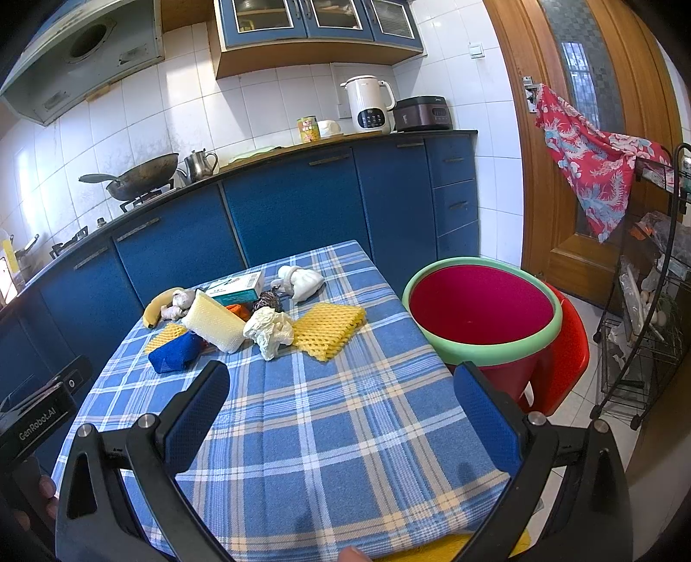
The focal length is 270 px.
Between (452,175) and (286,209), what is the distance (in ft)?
2.751

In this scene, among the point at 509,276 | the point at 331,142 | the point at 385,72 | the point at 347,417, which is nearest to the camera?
the point at 347,417

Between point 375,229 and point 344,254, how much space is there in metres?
0.517

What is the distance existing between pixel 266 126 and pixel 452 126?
100.7 centimetres

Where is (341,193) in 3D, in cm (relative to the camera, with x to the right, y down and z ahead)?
(-0.7, -32.5, 89.3)

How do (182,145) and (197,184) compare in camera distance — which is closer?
(197,184)

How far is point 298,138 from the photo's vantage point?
1.214 m

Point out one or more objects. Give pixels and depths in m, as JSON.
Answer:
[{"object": "tissue", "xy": [268, 330], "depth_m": 0.290}]

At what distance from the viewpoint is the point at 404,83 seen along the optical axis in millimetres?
1292

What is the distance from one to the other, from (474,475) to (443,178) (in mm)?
1231

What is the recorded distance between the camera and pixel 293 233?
0.856 metres

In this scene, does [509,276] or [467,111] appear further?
[467,111]

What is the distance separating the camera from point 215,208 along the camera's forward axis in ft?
2.299

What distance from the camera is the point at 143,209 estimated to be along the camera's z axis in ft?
1.907

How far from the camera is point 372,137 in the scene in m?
0.868

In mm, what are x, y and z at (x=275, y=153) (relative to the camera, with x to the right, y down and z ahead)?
(-209, -404, 720)

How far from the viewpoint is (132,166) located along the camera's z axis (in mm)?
844

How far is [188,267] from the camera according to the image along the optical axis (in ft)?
2.342
